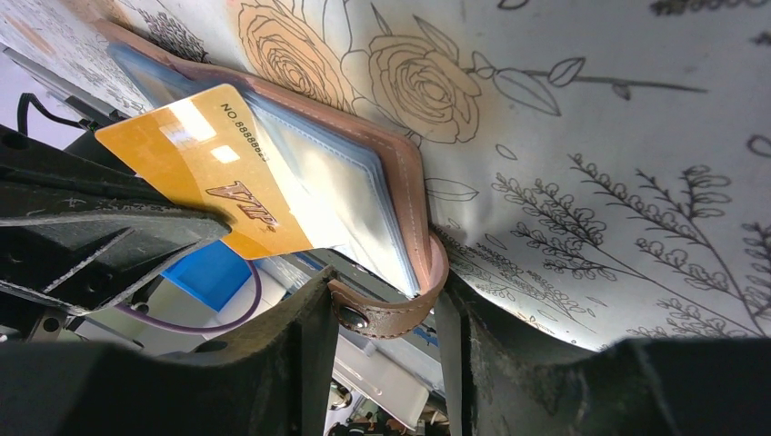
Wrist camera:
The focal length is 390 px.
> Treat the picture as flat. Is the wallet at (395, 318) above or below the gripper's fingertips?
Below
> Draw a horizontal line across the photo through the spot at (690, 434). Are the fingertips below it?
No
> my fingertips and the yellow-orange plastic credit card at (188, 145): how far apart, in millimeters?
83 millimeters
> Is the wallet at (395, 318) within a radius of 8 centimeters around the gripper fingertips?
Yes
